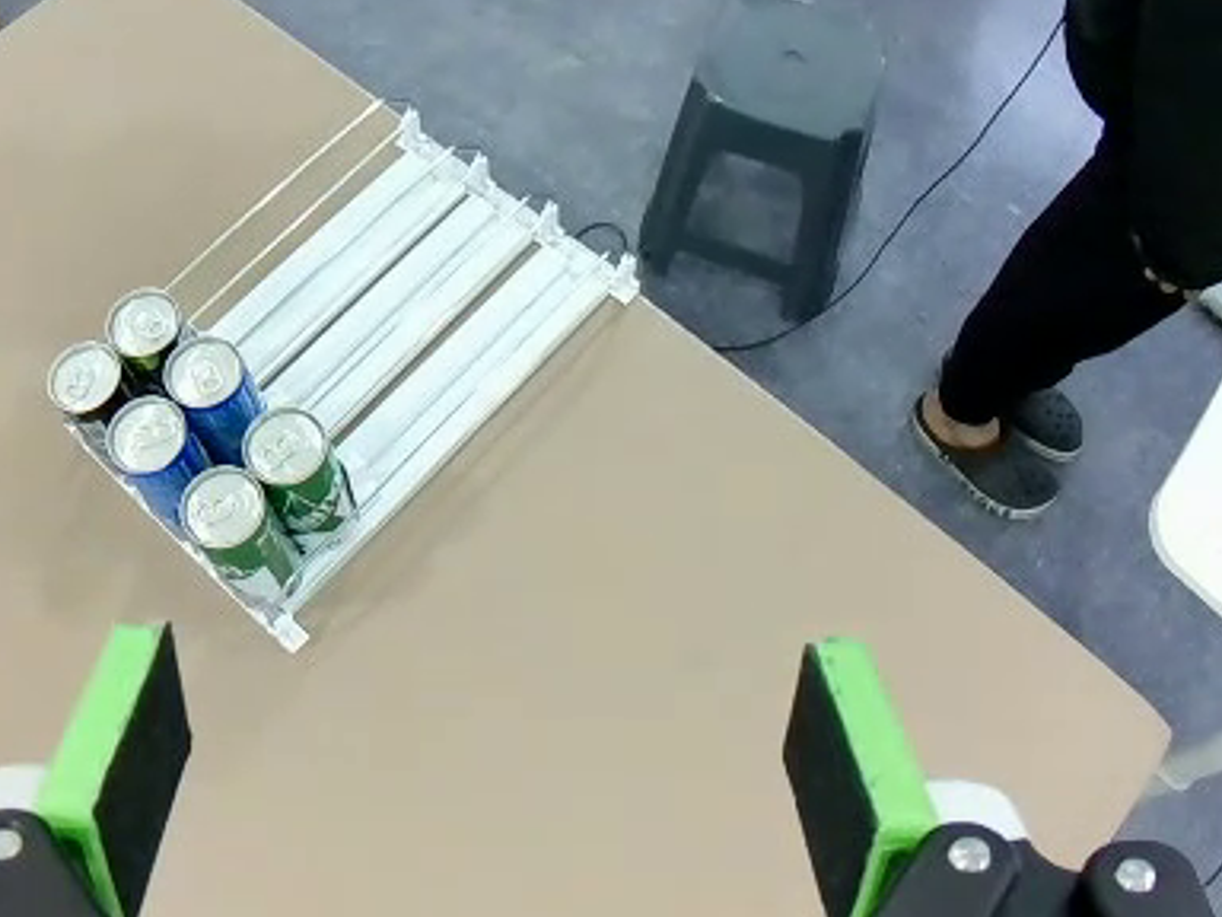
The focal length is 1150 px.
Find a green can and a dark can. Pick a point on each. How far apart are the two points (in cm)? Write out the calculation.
Green can: pixel (291, 456), depth: about 67.5 cm
Dark can: pixel (211, 390), depth: about 69.9 cm
Difference in the image plane: about 6.6 cm
Depth difference = 69.9 - 67.5 = 2.4 cm
Total distance = sqrt(difference in the image plane^2 + depth difference^2) = sqrt(6.6^2 + 2.4^2) = 7.0 cm
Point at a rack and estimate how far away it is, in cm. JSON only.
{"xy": [431, 294], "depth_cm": 88.2}
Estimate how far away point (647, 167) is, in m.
2.030
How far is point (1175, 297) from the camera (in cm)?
107.1
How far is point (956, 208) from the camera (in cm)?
196.1
